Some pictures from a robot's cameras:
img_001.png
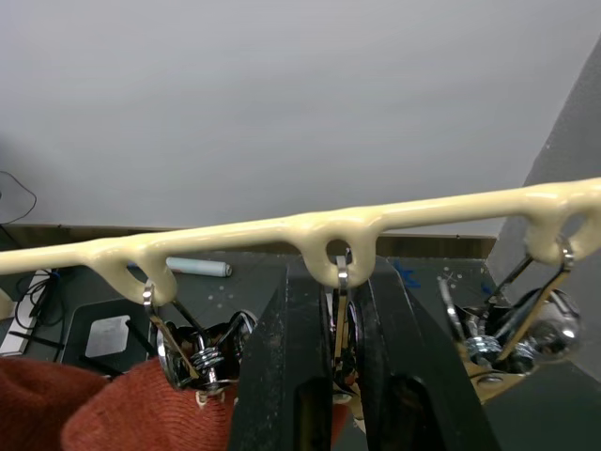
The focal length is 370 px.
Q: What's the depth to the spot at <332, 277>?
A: Maybe 0.077 meters.
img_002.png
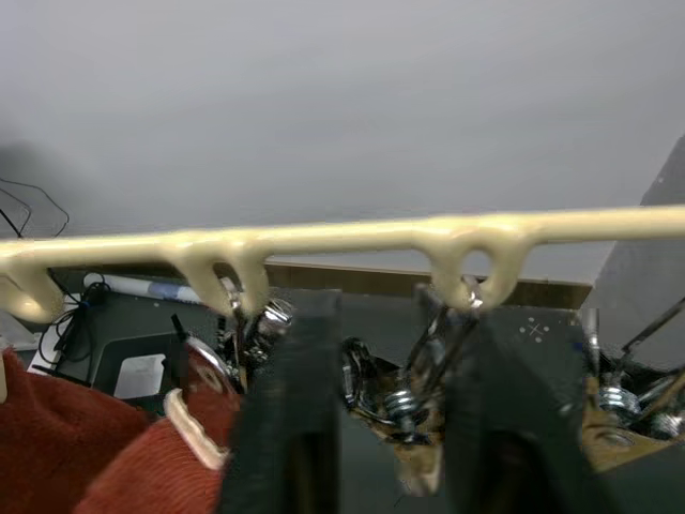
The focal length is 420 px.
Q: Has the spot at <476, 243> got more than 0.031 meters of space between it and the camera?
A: Yep.
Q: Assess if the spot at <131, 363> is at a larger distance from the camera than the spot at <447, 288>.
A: Yep.
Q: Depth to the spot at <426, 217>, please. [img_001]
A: Somewhere near 0.071 meters.
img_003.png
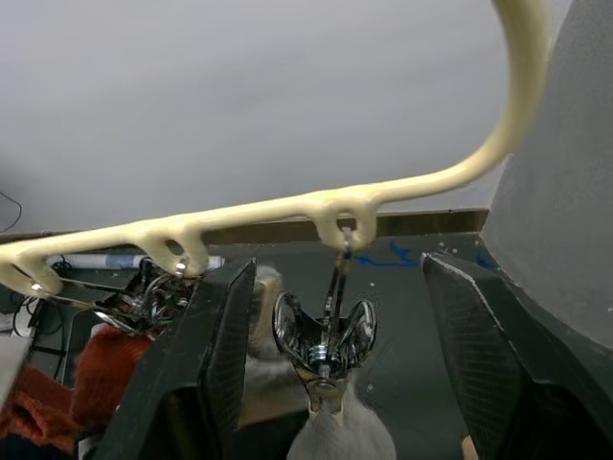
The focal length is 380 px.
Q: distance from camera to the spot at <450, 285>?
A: 0.089 meters, roughly.
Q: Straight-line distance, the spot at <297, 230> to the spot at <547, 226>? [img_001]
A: About 0.050 meters.
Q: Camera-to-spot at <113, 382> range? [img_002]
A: Roughly 0.896 meters from the viewpoint.
